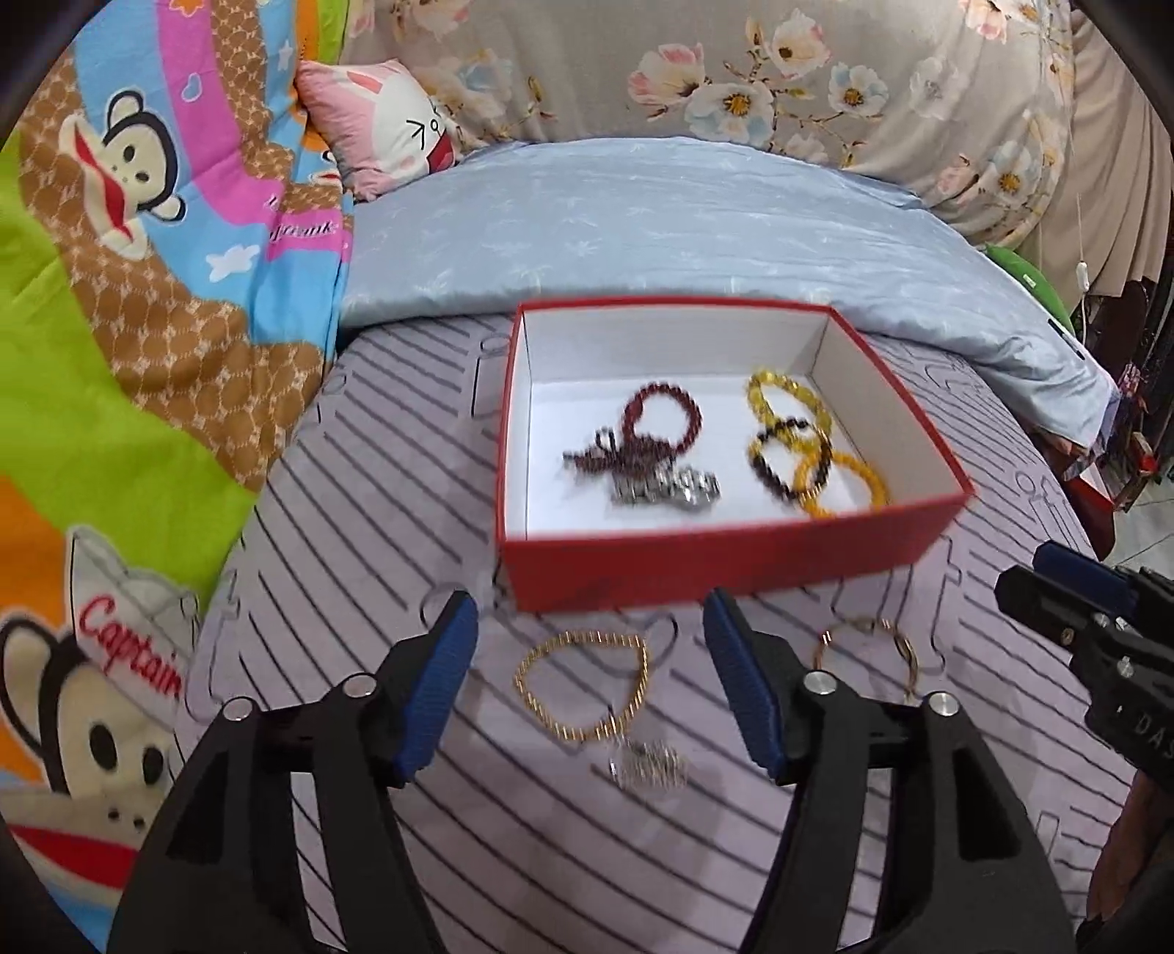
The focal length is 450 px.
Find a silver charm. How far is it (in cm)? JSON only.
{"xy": [687, 488], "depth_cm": 23.6}
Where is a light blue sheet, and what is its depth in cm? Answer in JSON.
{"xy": [596, 216], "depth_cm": 47.9}
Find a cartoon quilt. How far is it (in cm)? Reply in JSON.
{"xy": [242, 236], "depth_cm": 32.5}
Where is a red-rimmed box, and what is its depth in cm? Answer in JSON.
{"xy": [572, 548], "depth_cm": 15.7}
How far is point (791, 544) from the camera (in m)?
0.168
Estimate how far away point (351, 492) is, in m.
0.249
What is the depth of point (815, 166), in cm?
82.3
